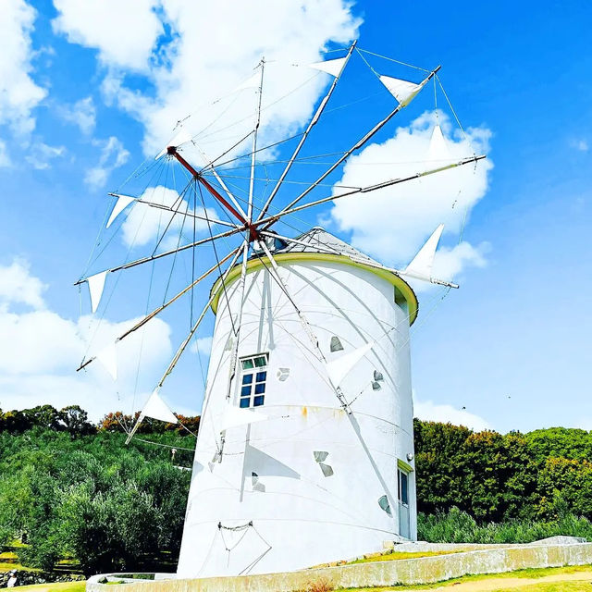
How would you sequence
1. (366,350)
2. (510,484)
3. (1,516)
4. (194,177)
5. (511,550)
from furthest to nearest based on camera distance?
(510,484) > (1,516) > (194,177) > (366,350) > (511,550)

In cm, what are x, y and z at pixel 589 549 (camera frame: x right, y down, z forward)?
(479, 414, 985)

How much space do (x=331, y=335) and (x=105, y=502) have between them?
11.1 m

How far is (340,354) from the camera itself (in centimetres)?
1650

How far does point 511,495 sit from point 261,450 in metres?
25.7

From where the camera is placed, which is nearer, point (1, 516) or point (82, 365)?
point (82, 365)

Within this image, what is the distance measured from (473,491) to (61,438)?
29.3 m

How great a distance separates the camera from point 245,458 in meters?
15.5

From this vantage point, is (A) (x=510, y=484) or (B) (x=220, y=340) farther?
(A) (x=510, y=484)

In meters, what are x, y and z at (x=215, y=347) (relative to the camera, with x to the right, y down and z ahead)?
(-2.53, 1.61, 18.89)

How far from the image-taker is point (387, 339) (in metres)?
17.5

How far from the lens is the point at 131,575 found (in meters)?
17.9

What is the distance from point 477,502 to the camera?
35.8 m

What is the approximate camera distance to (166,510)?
24953 mm

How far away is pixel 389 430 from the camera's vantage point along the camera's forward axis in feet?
53.3

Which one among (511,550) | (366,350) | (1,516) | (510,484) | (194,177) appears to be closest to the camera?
(511,550)

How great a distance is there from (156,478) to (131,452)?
8.76 metres

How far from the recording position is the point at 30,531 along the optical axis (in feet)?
78.2

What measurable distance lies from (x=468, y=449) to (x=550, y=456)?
6.52 m

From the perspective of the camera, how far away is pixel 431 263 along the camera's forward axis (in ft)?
53.6

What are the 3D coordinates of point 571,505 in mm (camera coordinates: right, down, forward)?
(15787, 12019, 34656)

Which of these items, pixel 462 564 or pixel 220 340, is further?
pixel 220 340

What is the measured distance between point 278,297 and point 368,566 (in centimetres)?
872
